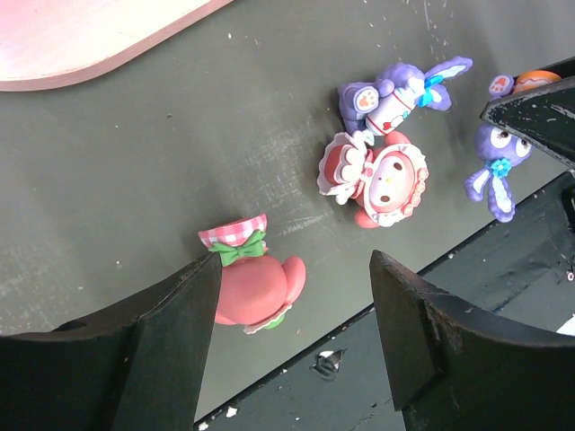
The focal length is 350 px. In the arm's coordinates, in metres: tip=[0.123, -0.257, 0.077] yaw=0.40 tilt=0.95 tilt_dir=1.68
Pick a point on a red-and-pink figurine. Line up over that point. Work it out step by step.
Red-and-pink figurine: pixel (260, 289)
Where the gripper would land: (269, 254)
Offset right in the picture ~ -0.007 m
Offset up in the picture ~ -0.017 m
Picture right, in the arm's axes = (cos(yaw), sin(yaw)) = (cos(0.40), sin(0.40)) = (0.921, 0.389)
Picture up, in the arm's axes = (-sin(yaw), cos(yaw)) = (-0.389, 0.921)
Move = offset right * picture right + offset up * picture up = -0.007 * (0.921, 0.389) + (-0.017) * (-0.389, 0.921) = (0.000, -0.018) m
Target = tip + move = (0.123, -0.257) + (0.000, -0.018) = (0.123, -0.275) m
Length of the move = sqrt(0.000**2 + (-0.018)**2) = 0.018 m
Lined up to begin with (within 0.02 m)? 0.018 < 0.02, so yes
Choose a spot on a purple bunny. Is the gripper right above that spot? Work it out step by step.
Purple bunny: pixel (374, 108)
Where the gripper would land: (269, 254)
Offset right in the picture ~ 0.059 m
Offset up in the picture ~ 0.081 m
Picture right, in the arm's axes = (cos(yaw), sin(yaw)) = (cos(0.40), sin(0.40)) = (0.921, 0.389)
Picture up, in the arm's axes = (-sin(yaw), cos(yaw)) = (-0.389, 0.921)
Move = offset right * picture right + offset up * picture up = 0.059 * (0.921, 0.389) + 0.081 * (-0.389, 0.921) = (0.023, 0.098) m
Target = tip + move = (0.123, -0.257) + (0.023, 0.098) = (0.146, -0.159) m
Length of the move = sqrt(0.023**2 + 0.098**2) = 0.101 m
Lined up (within 0.02 m)? 0.101 >= 0.02, so no
